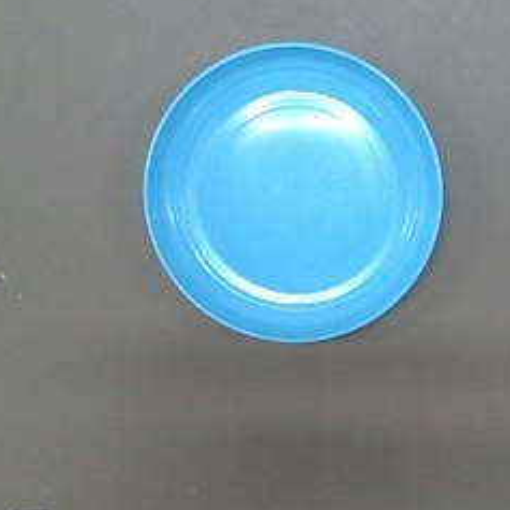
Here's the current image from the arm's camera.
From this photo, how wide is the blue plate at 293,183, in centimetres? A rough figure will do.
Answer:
About 20 centimetres.
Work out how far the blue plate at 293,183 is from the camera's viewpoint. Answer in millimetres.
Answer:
About 567 millimetres.
